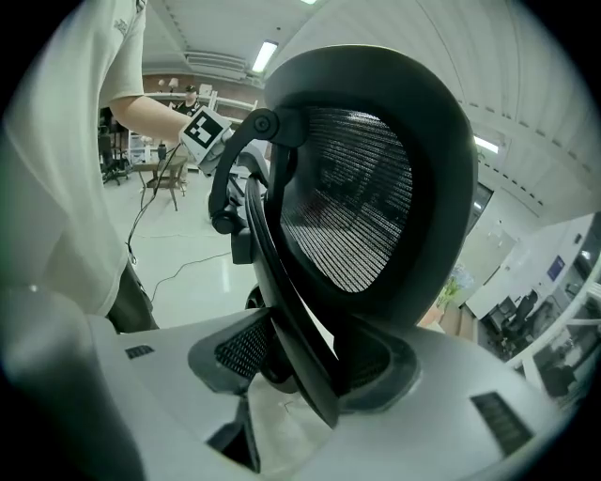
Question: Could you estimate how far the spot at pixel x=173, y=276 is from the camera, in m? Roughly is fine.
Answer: 0.98 meters from the camera.

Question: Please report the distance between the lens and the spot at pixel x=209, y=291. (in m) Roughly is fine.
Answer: Maybe 1.03 meters.

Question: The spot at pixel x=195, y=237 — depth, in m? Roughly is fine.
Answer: The camera is 1.43 meters from the spot at pixel x=195, y=237.

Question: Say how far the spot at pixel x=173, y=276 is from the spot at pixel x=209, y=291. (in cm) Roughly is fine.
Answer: 38 centimeters

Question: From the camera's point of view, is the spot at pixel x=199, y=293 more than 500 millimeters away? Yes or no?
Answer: Yes

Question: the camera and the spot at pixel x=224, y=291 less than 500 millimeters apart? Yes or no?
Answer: No

